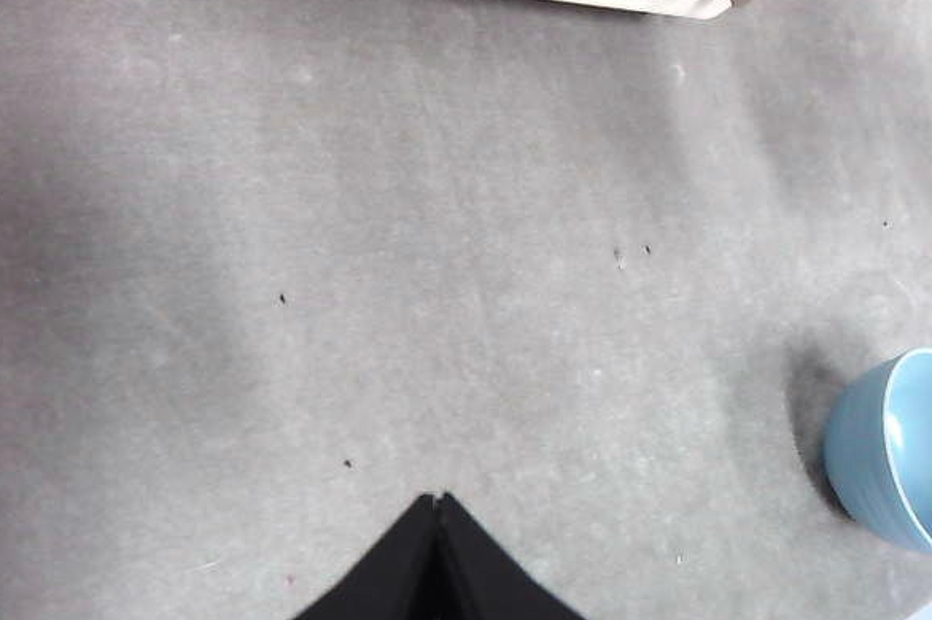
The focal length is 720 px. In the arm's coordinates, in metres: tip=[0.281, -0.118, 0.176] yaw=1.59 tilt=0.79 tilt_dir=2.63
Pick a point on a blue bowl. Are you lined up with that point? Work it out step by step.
Blue bowl: at (888, 452)
Spot straight below the gripper: (232, 575)
Gap right in the image ~ 0.318 m
Gap up in the image ~ 0.061 m
Image right, in the arm's axes = (cos(yaw), sin(yaw)) = (cos(1.59), sin(1.59)) = (-0.019, 1.000)
Image up, in the arm's axes = (-sin(yaw), cos(yaw)) = (-1.000, -0.019)
Move = gap right * image right + gap up * image up = 0.318 * (-0.019, 1.000) + 0.061 * (-1.000, -0.019) = (-0.067, 0.317) m
Target = tip + move = (0.281, -0.118) + (-0.067, 0.317) = (0.214, 0.199) m
Distance to move = sqrt((-0.067)**2 + 0.317**2) = 0.324 m
Lined up (within 0.02 m)? 0.324 >= 0.02, so no
